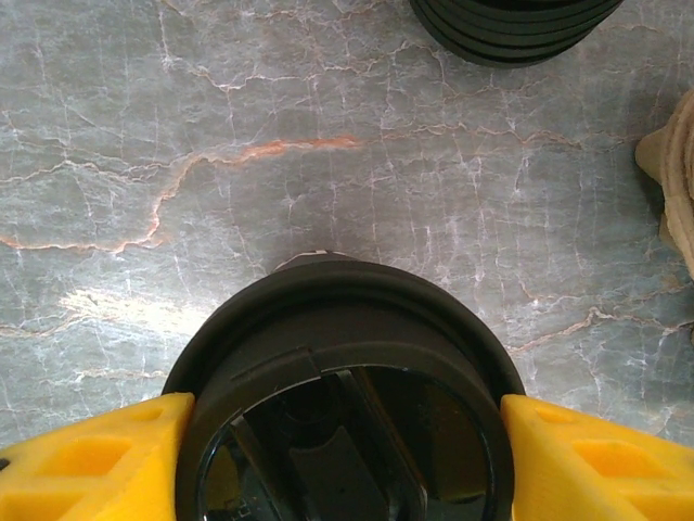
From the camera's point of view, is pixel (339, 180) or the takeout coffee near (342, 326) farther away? pixel (339, 180)
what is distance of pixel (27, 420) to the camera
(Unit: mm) 202 millimeters
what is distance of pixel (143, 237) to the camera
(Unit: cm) 19.3 centimeters
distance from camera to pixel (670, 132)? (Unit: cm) 16.9 centimeters
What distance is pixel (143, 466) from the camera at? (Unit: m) 0.066 meters
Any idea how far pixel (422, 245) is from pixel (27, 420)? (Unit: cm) 20.9 centimeters
